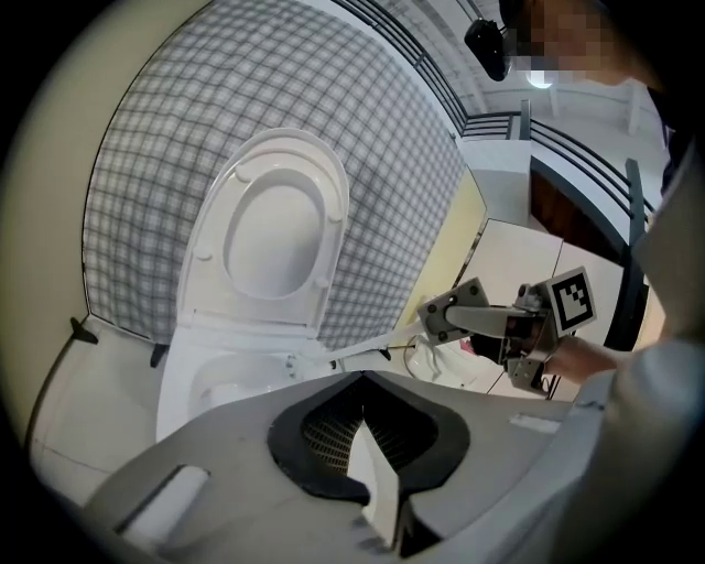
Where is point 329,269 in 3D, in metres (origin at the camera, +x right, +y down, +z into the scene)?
(-0.073, -0.042, 0.475)

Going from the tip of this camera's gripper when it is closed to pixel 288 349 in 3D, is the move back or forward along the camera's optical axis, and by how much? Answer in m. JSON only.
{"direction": "forward", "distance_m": 0.287}

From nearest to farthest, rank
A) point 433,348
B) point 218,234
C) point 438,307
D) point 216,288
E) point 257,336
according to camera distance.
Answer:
point 438,307, point 218,234, point 216,288, point 257,336, point 433,348

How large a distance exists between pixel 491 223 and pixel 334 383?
7.483ft

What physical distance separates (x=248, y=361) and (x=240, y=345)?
0.046 meters

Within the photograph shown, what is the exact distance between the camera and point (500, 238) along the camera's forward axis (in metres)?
1.445

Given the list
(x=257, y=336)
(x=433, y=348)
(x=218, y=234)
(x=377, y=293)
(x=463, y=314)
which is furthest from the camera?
(x=433, y=348)

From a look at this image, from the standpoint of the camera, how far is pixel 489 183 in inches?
68.86

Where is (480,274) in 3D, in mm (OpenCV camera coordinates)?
(1342, -95, 1532)

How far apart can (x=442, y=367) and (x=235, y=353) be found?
1.349 metres

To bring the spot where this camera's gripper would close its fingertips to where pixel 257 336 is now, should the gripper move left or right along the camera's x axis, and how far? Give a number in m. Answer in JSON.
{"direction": "left", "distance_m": 0.255}

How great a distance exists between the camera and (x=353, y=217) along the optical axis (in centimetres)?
73.2

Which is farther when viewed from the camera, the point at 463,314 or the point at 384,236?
the point at 384,236

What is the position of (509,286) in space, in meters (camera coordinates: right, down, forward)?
(1.523, 0.032, 1.296)

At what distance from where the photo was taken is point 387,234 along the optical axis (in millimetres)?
885

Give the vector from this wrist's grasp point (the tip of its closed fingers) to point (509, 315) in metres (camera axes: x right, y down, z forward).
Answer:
(0.166, -0.017, 0.037)

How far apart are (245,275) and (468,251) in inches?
74.70

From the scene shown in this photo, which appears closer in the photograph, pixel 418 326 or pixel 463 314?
pixel 463 314

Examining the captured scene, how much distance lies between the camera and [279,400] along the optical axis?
0.223ft

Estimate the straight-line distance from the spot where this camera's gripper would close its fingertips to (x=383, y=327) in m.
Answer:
1.169

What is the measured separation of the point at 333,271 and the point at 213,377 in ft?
1.339

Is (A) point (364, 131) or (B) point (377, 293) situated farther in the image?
(B) point (377, 293)

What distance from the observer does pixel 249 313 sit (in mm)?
373

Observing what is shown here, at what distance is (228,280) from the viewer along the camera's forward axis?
12.73 inches

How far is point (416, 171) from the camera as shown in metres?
0.819

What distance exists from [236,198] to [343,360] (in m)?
1.086

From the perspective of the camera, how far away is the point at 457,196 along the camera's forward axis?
3.662ft
